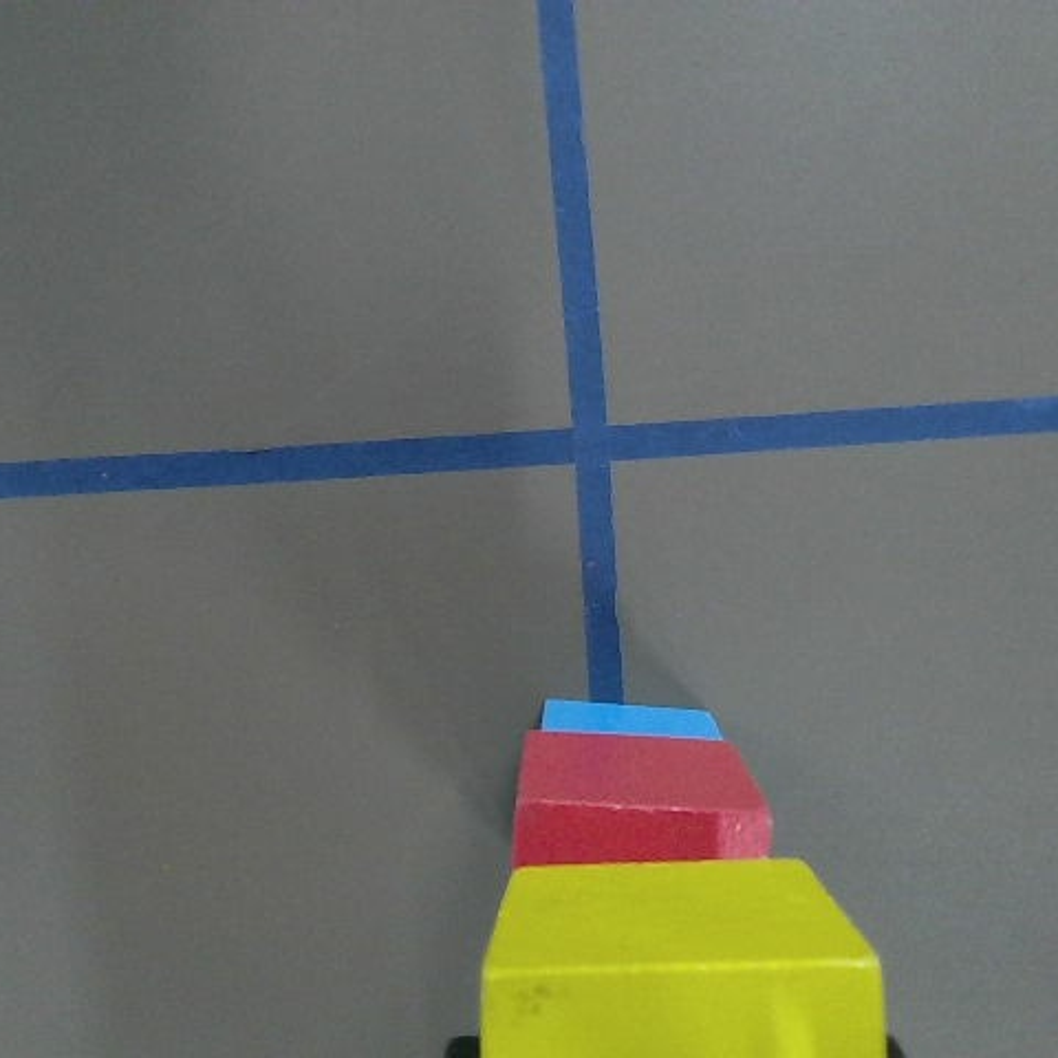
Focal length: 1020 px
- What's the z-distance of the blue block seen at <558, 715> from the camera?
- Approx. 27.6 cm.
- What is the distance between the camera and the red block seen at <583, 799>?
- Approx. 19.8 cm.
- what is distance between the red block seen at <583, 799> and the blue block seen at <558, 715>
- Approx. 7.8 cm.
